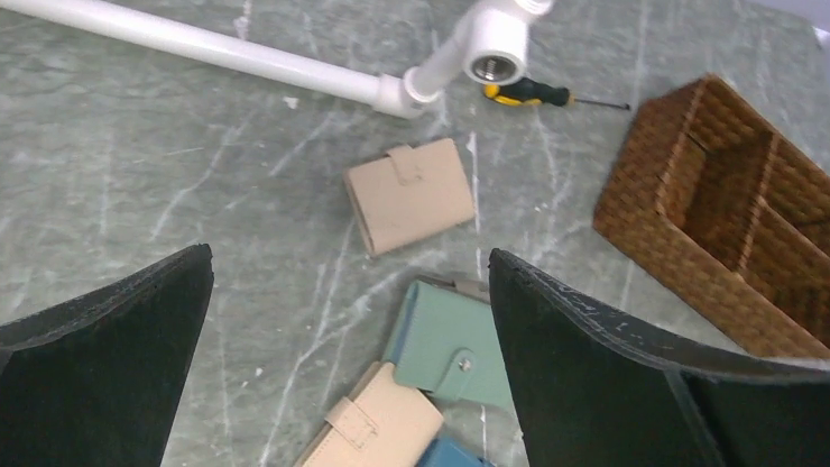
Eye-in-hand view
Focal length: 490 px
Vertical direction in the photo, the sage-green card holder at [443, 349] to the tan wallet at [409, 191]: up.
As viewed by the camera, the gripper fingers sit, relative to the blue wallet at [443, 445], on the left.
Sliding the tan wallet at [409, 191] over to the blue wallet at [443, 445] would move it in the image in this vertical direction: down.
